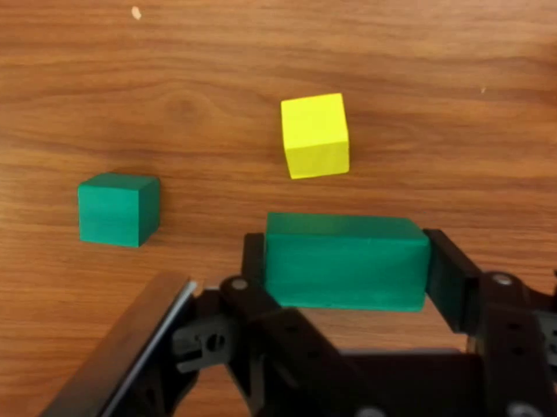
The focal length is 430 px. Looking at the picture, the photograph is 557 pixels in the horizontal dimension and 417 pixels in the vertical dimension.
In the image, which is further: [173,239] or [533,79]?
[173,239]

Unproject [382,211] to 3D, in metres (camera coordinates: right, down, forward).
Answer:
(0.053, 0.001, 0.217)

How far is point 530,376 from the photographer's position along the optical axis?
8.0 centimetres

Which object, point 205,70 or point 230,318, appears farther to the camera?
point 205,70

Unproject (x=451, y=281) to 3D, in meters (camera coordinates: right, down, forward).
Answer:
(0.056, 0.024, 0.140)

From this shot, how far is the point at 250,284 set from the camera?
121 millimetres

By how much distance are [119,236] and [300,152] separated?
0.095m

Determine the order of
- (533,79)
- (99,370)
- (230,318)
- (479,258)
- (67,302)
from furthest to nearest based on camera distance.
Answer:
(67,302) > (479,258) > (533,79) > (230,318) > (99,370)

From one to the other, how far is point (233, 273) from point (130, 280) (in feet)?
0.197

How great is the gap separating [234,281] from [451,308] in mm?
73

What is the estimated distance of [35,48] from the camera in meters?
0.213

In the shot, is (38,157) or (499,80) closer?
(499,80)

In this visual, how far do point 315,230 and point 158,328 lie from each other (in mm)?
82

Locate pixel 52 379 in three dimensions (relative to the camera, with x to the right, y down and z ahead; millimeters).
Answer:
(-142, 107, 265)

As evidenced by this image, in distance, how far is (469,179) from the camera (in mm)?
208

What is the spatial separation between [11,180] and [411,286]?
0.702 ft

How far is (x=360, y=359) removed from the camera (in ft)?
0.306

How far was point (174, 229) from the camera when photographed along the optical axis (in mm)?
231

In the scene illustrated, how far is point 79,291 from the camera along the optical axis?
0.247m

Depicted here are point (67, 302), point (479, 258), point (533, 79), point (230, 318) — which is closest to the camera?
point (230, 318)

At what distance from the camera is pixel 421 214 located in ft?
0.706

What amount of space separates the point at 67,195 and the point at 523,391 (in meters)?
0.226

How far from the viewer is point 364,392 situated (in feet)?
0.242
